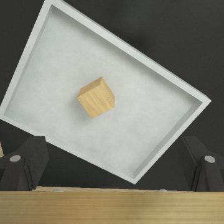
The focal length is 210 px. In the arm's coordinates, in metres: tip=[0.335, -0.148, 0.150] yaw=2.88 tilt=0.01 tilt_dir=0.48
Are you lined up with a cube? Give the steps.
Cube: at (96, 98)
Going straight down, the gripper lands at: (115, 70)
Offset right in the image ≈ -0.023 m
Offset up in the image ≈ -0.024 m
Image right, in the arm's axes = (cos(yaw), sin(yaw)) = (cos(2.88), sin(2.88)) = (-0.966, 0.259)
Image up, in the arm's axes = (-sin(yaw), cos(yaw)) = (-0.259, -0.966)
Move = offset right × image right + offset up × image up = -0.023 × (-0.966, 0.259) + (-0.024) × (-0.259, -0.966) = (0.028, 0.017) m
Target = tip + move = (0.335, -0.148) + (0.028, 0.017) = (0.363, -0.131) m
Length of the move = √(0.028² + 0.017²) = 0.033 m
Lined up (within 0.02 m)? 0.033 ≥ 0.02, so no
